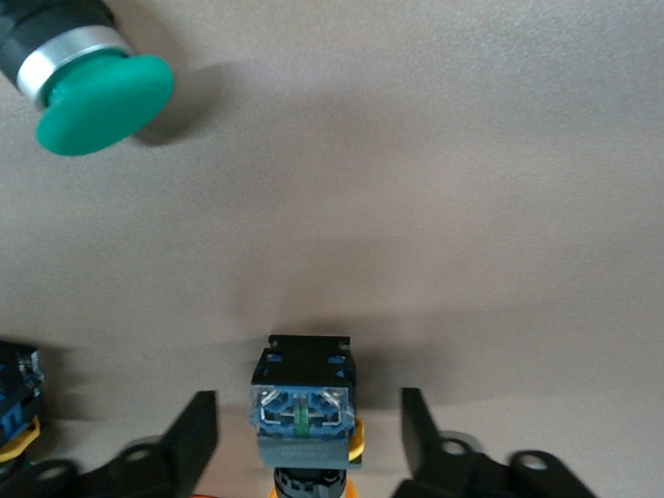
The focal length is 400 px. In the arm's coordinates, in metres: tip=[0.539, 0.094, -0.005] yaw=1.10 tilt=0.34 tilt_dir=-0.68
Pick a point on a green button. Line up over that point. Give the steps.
Green button: at (105, 95)
Spot straight below the gripper: (310, 405)
Gap right in the picture ≈ -0.042 m
Gap up in the picture ≈ 0.120 m
Picture right, in the arm's axes = (cos(yaw), sin(yaw)) = (cos(1.10), sin(1.10)) = (0.454, 0.891)
Picture up, in the arm's axes = (-sin(yaw), cos(yaw)) = (-0.891, 0.454)
Move = gap right * picture right + gap up * picture up = -0.042 * (0.454, 0.891) + 0.120 * (-0.891, 0.454) = (-0.126, 0.017) m
Target = tip + move = (0.539, 0.094) + (-0.126, 0.017) = (0.413, 0.111) m
Distance to move = sqrt((-0.126)^2 + 0.017^2) = 0.127 m
Lined up to begin with (within 0.02 m)? 0.127 >= 0.02, so no
